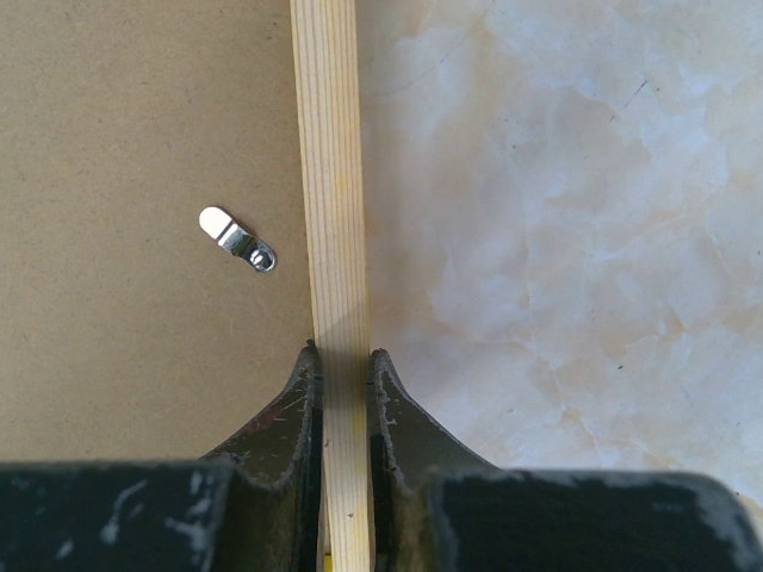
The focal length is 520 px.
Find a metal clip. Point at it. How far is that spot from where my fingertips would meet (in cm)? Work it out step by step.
Where the fingertips would meet: pixel (351, 360), depth: about 14.9 cm
Metal clip: pixel (218, 225), depth: about 14.8 cm
Forward = object depth - fingertip depth = 14.8 - 14.9 = -0.1 cm
Right of the fingertips: about -3.8 cm
Down from the fingertips: about -3.9 cm
Total distance = sqrt(forward^2 + right^2 + down^2) = sqrt((-0.1)^2 + (-3.8)^2 + (-3.9)^2) = 5.4 cm
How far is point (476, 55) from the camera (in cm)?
13.7
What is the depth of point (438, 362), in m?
0.164
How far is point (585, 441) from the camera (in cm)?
17.5
